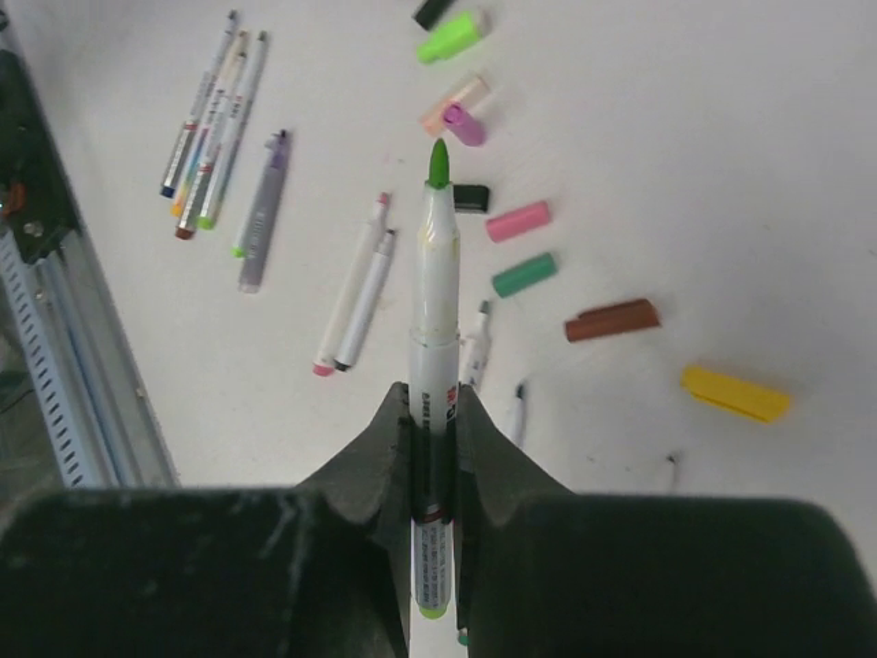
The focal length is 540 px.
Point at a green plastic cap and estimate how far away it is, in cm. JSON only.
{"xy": [540, 267], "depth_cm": 25.8}
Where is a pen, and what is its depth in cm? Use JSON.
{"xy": [433, 362], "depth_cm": 11.3}
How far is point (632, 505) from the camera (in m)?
0.034
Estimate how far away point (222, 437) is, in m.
0.353
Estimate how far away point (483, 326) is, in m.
0.275
